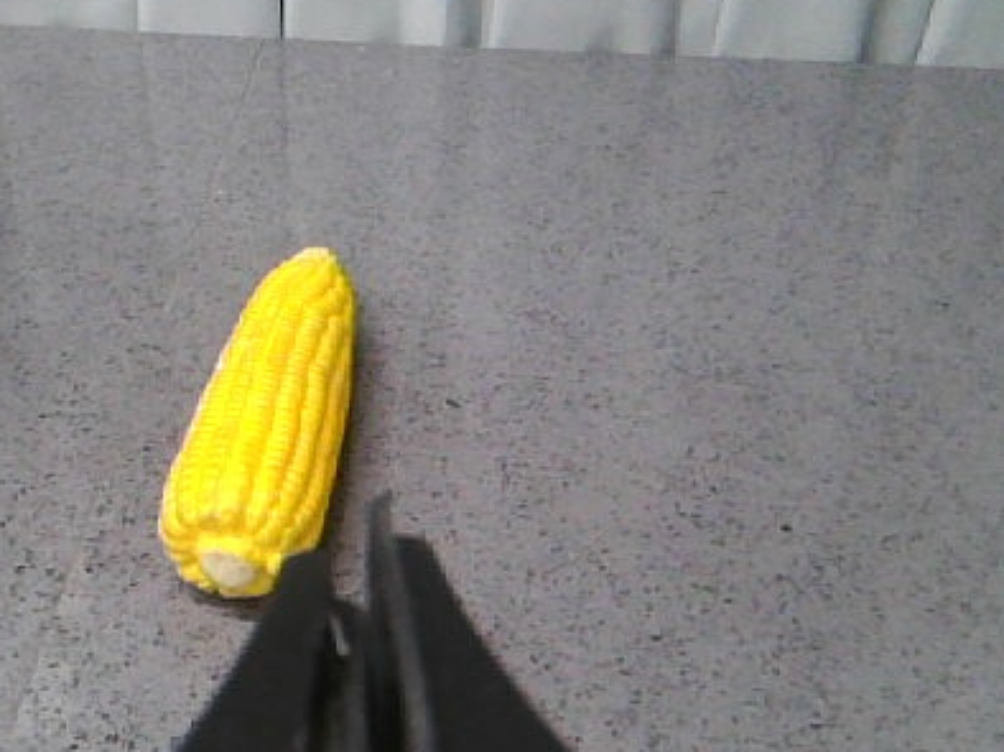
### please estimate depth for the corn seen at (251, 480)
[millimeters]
Approximately 380mm

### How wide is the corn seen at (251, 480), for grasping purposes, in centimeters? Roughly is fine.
Approximately 5cm

